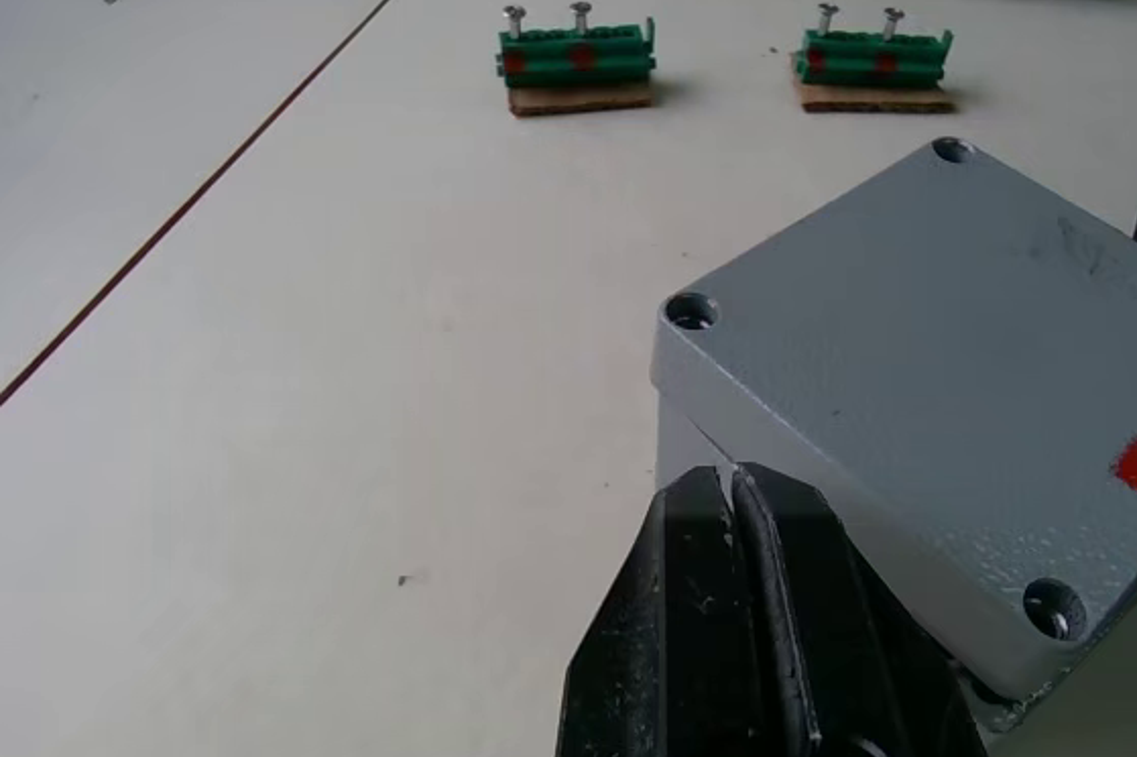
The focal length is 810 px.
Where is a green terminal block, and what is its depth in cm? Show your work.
Pixel: (603, 53)
Opposite edges: (501, 44), (651, 44)
Size in the image = 651 − 501 = 150 px
Physical size ≈ 4.5 cm
Distance = focal length × physical size / size in the image = 810 × 4.5 / 150 = 24.3 cm
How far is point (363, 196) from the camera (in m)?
0.21
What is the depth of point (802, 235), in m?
0.13
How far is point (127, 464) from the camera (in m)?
0.16
